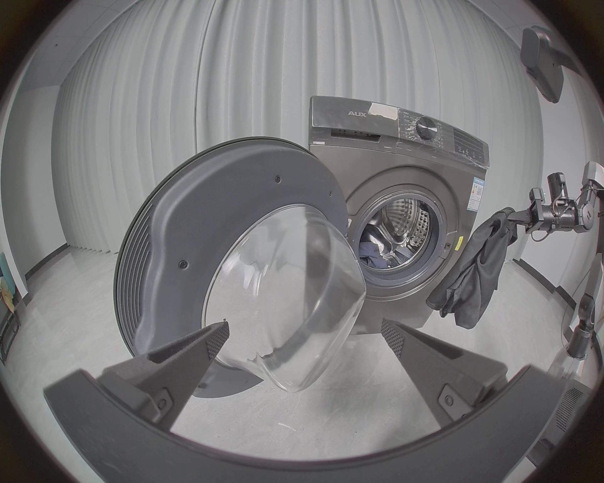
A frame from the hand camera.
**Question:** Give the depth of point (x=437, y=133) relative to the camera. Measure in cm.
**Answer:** 30.3 cm

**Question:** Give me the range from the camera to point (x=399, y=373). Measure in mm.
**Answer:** 469 mm

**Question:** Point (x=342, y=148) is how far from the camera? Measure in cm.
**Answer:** 35.1 cm

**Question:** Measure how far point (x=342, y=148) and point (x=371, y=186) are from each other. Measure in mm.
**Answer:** 123 mm

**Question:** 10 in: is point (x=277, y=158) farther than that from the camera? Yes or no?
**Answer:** No

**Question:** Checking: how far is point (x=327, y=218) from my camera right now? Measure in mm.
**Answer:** 300 mm

